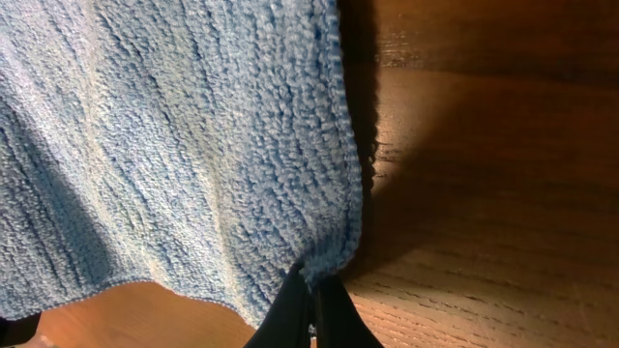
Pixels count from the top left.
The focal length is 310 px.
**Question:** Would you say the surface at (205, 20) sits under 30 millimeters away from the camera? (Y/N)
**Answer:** N

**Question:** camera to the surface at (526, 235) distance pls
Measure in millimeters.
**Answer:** roughly 64 millimeters

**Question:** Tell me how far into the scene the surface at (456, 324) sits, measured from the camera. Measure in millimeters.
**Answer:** roughly 81 millimeters

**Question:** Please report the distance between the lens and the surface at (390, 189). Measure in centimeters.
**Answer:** roughly 7.3 centimeters

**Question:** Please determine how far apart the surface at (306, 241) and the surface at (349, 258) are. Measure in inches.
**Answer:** roughly 0.5 inches

